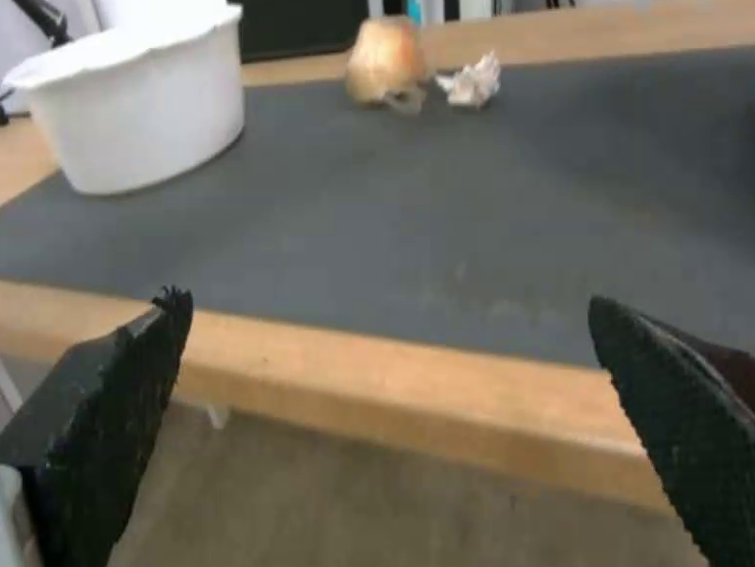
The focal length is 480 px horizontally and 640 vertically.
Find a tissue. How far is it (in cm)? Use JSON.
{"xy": [470, 82], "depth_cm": 44.3}
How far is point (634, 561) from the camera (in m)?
0.90
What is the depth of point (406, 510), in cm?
102.4
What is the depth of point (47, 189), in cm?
48.8
